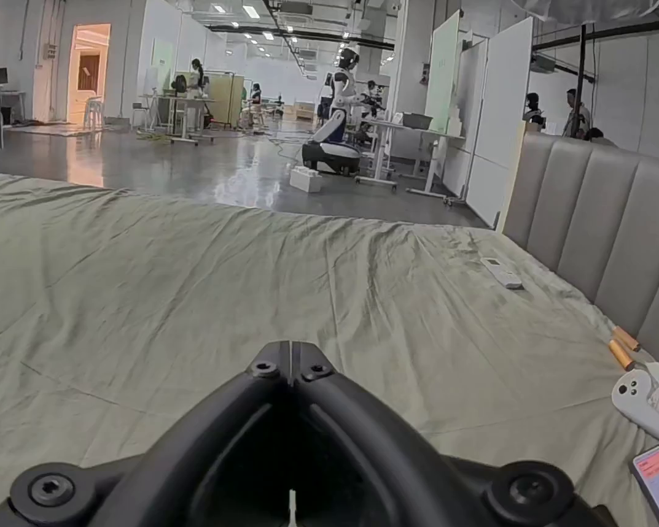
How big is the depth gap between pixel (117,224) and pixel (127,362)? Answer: Around 35.9 centimeters.
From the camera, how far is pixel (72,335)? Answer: Around 38.3 centimeters.
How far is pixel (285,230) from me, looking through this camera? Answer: Around 88.1 centimeters.
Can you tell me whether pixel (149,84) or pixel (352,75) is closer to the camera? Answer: Pixel (352,75).
